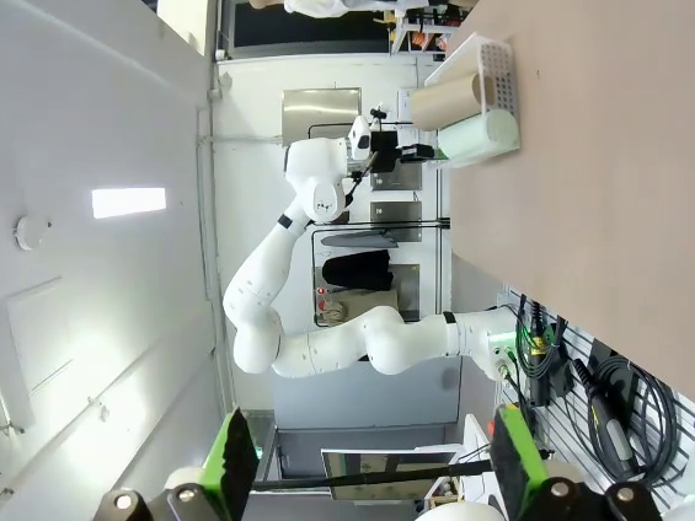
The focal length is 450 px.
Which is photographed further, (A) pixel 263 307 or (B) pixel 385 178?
(B) pixel 385 178

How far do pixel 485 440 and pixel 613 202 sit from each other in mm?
941

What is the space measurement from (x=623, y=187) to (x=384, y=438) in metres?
4.73

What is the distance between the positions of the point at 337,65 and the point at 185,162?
1.73m

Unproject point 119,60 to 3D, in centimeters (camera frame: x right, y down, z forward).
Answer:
(-143.2, -126.5, 237.0)

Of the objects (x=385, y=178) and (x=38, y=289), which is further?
(x=385, y=178)

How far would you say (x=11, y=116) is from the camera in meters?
1.44

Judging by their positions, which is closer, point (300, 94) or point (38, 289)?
point (38, 289)

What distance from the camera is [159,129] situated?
301.0 cm

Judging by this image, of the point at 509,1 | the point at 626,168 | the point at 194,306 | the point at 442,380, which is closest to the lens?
the point at 626,168

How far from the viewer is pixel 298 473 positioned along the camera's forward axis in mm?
4743

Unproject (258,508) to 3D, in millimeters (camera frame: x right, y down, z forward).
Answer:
(-736, 1988, 3185)

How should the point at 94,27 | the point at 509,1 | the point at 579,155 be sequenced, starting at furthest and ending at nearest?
1. the point at 94,27
2. the point at 509,1
3. the point at 579,155

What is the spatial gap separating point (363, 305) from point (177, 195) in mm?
1973

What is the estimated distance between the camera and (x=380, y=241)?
4.22 m

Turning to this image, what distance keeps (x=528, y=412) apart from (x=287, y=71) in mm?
3958

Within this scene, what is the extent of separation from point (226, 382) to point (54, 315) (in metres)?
2.63

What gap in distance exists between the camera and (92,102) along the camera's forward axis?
2.12m

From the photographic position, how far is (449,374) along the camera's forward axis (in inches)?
160.82

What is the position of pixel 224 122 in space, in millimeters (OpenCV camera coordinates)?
(-1204, -1356, 4133)

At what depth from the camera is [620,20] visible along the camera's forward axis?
36.8 centimetres

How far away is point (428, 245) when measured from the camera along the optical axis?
13.990 feet

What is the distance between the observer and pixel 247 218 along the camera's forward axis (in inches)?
167.24
